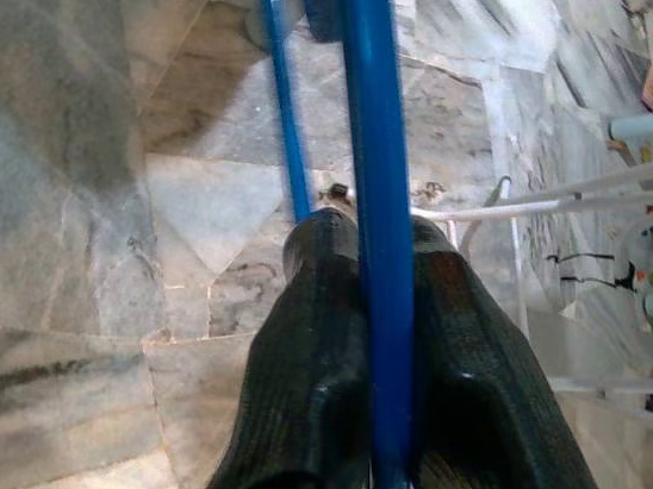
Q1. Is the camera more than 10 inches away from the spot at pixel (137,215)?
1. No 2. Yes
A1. 2

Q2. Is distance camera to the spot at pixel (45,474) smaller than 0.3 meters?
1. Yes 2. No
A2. 2

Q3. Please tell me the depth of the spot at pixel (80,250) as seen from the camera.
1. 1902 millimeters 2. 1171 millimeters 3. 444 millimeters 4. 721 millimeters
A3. 4

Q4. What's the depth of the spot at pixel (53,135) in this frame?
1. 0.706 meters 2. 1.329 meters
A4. 1

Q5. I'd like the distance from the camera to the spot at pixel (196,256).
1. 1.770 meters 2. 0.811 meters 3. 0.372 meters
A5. 2

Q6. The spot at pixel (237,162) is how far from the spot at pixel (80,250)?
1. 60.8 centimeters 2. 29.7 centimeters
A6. 2

